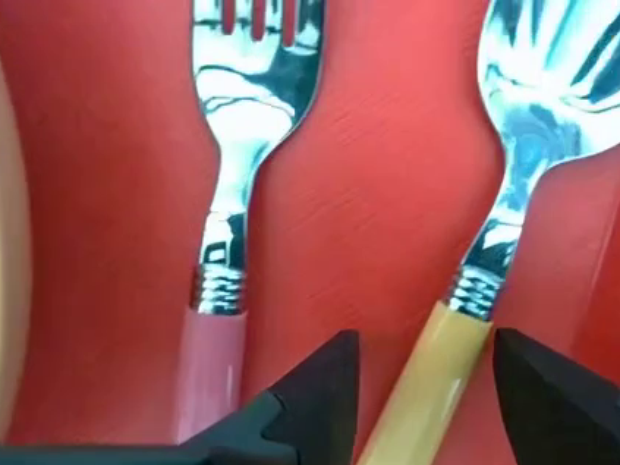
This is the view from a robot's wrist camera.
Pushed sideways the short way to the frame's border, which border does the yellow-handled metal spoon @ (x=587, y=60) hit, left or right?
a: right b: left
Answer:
a
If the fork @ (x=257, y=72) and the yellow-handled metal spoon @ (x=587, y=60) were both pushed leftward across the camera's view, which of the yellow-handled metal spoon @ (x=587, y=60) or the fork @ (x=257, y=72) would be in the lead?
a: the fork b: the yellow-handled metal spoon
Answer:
a
